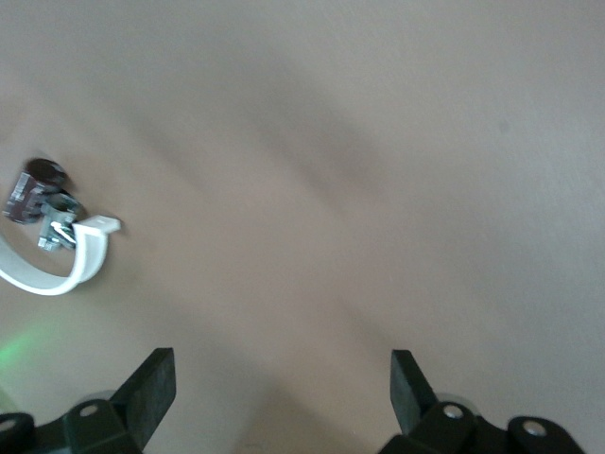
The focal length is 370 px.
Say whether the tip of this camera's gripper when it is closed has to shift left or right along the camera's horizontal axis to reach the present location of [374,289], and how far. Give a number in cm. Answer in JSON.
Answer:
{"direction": "right", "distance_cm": 6.2}

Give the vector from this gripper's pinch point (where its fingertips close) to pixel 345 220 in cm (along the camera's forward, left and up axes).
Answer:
(9.8, -3.9, 7.0)

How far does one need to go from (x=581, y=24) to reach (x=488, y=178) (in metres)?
0.087

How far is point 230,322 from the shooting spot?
0.331 m

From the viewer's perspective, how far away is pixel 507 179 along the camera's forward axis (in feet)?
0.726

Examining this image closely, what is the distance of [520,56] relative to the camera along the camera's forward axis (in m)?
0.197

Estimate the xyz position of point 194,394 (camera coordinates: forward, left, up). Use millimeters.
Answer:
(385, 118, -173)

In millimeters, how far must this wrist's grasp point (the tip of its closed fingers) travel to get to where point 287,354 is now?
168

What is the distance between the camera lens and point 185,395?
39.0 centimetres

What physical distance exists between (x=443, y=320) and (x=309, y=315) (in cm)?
10.4

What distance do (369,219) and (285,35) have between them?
13.1 cm

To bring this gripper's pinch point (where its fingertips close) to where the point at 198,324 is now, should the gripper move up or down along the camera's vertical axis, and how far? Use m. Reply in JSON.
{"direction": "down", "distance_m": 0.026}

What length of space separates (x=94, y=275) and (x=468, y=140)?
13.85 inches

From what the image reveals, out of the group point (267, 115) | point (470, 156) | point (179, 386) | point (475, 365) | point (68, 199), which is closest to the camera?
point (470, 156)

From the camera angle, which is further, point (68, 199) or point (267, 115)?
point (68, 199)

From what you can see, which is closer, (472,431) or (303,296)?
(472,431)

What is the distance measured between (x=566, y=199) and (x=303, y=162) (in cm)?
16.4

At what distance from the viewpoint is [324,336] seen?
0.306m

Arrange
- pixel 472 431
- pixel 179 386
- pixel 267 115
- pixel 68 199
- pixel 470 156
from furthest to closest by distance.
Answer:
pixel 179 386 → pixel 68 199 → pixel 267 115 → pixel 470 156 → pixel 472 431

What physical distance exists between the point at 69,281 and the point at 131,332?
0.081m

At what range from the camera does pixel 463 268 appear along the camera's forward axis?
25.0 cm

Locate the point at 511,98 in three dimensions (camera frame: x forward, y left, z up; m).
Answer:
(0.205, -0.116, 0.075)

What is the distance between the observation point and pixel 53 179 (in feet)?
1.031

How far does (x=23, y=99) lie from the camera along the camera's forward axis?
30.5 cm

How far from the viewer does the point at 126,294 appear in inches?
14.08

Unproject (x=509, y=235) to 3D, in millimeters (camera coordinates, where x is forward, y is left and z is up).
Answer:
(233, -130, -3)

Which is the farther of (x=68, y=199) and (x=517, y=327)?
(x=68, y=199)
